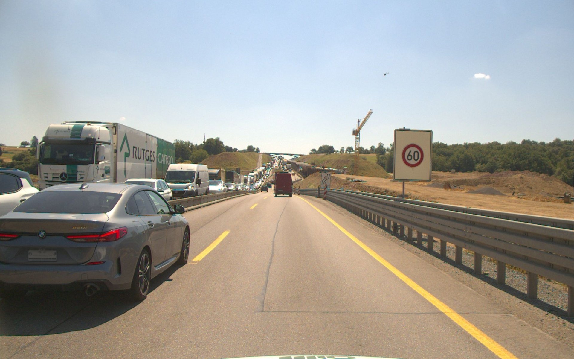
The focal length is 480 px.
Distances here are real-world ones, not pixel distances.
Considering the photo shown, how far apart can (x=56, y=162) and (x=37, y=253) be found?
18.7 meters

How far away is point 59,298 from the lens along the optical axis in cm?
433

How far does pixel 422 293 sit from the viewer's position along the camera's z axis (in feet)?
22.1

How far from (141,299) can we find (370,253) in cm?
569

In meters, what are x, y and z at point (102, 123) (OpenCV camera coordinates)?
(-9.31, -2.48, 23.79)

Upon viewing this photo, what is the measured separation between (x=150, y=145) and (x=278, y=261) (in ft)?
74.6

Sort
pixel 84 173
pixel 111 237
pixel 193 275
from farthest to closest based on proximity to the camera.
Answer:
pixel 84 173, pixel 193 275, pixel 111 237

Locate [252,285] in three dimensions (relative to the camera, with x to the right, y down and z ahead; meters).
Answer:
(-0.58, 1.53, 7.12)

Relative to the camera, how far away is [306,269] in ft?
27.6

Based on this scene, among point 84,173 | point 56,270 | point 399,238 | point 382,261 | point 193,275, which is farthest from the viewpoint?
point 84,173

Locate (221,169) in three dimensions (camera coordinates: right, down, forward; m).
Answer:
(-10.23, -1.02, 70.46)

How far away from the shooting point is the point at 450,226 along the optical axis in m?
10.0

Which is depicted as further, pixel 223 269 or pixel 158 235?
pixel 223 269

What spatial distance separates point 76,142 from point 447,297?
62.8 ft

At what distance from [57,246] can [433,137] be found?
13552 mm

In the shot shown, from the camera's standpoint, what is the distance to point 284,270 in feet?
27.1

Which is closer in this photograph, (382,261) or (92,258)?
(92,258)

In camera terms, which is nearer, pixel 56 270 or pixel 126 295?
pixel 56 270

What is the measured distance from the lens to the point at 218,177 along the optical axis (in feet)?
231

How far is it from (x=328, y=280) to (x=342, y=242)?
508cm

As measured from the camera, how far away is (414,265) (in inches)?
363

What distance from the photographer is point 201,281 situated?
7.32m

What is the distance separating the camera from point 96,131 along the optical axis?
21.8 m
